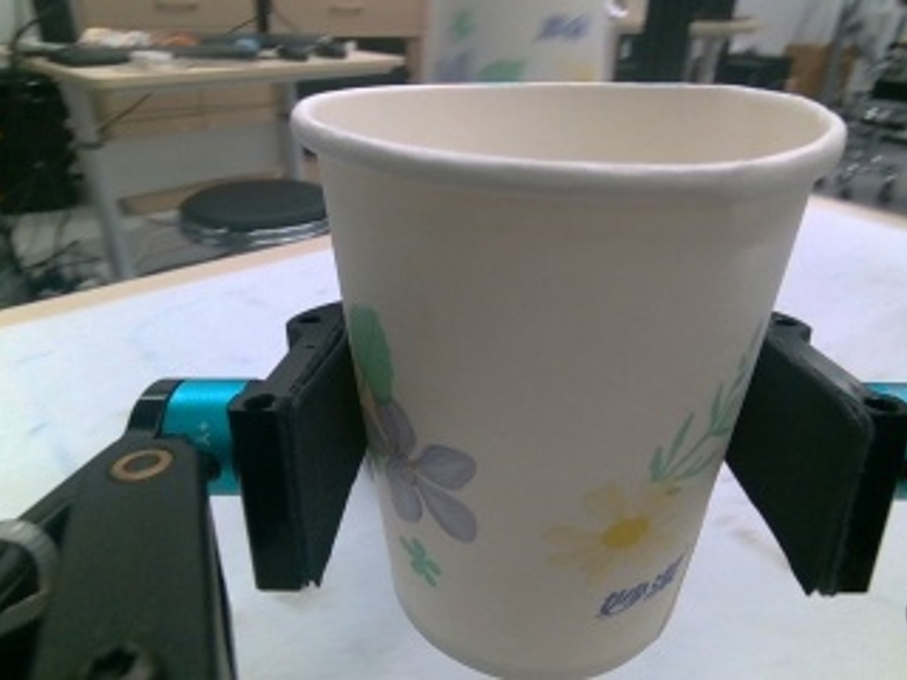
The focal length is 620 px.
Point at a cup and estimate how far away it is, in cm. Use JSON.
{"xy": [494, 41], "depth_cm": 17.4}
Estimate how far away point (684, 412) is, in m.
0.071
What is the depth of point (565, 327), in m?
0.062
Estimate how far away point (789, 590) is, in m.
0.213
